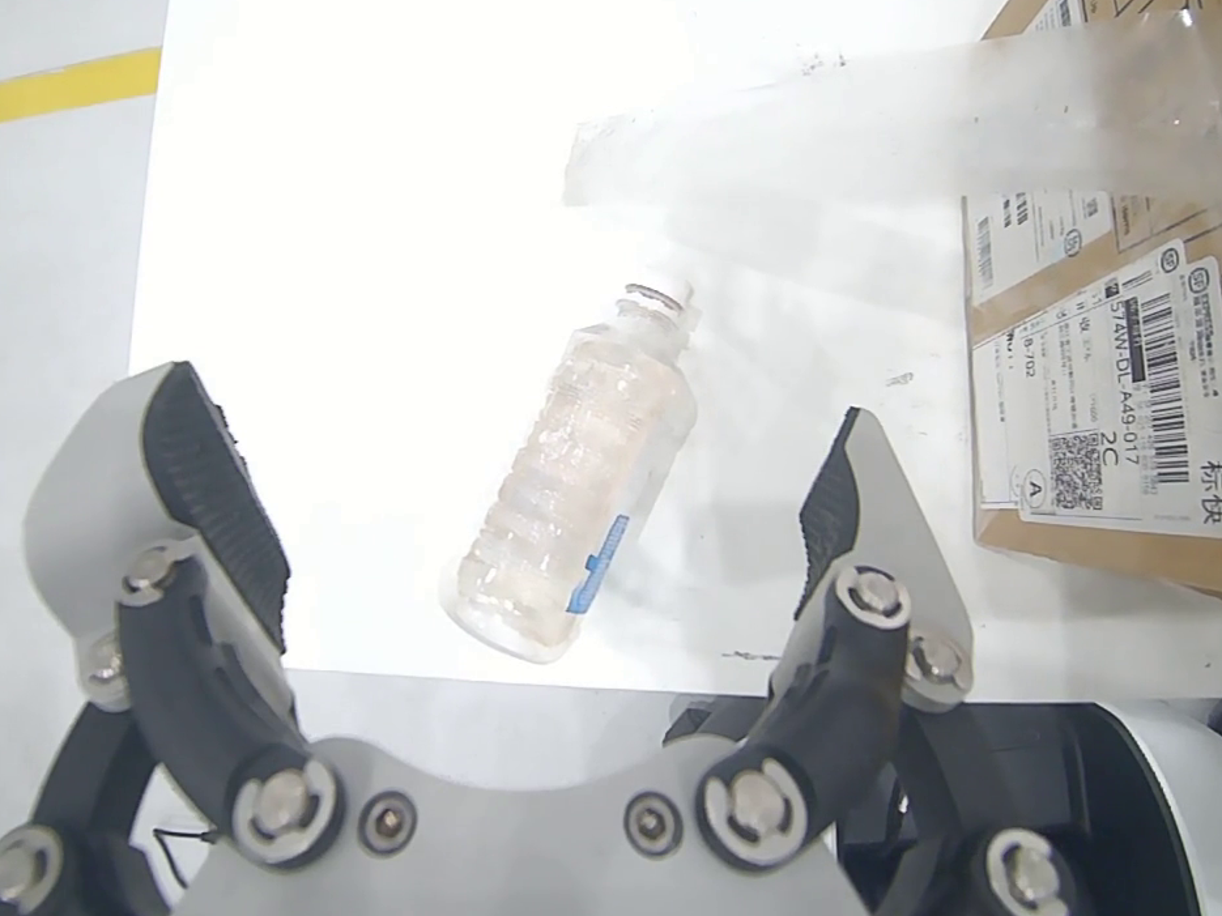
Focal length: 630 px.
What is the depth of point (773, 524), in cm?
30.1
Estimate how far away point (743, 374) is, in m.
0.313
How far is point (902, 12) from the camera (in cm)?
32.1
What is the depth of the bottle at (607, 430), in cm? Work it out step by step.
Actual size ~ 18.0 cm
Opposite edges: (499, 649), (682, 280)
Size in the image = sqrt((682 - 499)**2 + (649 - 280)**2) = 412 px
Depth = focal length * actual size / size in the image = 630 * 18.0 / 412 = 27.5 cm
